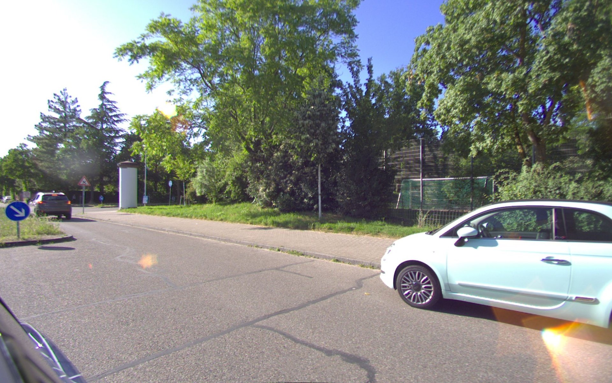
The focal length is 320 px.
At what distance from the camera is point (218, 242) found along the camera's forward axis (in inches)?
429

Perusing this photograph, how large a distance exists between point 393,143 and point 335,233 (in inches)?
169

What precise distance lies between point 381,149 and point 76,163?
46983 mm

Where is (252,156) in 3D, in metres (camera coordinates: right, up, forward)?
(-2.70, 1.85, 17.65)

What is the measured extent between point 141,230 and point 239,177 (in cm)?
674

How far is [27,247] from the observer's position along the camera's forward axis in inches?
371

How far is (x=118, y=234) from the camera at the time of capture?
509 inches

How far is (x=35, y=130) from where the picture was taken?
49.4 metres

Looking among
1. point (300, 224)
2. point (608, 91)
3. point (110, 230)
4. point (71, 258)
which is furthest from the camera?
point (110, 230)

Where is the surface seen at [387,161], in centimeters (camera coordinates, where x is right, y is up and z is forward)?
(347, 113, 1279)

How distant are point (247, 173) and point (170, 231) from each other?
6087 millimetres

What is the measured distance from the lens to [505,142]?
9.63 metres

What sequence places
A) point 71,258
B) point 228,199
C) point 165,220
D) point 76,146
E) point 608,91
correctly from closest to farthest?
point 608,91 < point 71,258 < point 165,220 < point 228,199 < point 76,146

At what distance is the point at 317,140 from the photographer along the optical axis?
12782 mm

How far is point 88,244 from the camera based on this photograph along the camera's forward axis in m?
9.96

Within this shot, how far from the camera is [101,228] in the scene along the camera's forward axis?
16187 mm

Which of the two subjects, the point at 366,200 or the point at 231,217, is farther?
the point at 231,217

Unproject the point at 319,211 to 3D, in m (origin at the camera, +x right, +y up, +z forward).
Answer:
(0.78, -0.88, 13.86)

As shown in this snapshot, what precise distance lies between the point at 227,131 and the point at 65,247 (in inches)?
341

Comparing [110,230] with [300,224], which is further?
[110,230]

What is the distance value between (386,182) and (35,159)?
58937 mm

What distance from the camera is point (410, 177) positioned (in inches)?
705

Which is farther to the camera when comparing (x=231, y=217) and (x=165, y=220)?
(x=165, y=220)
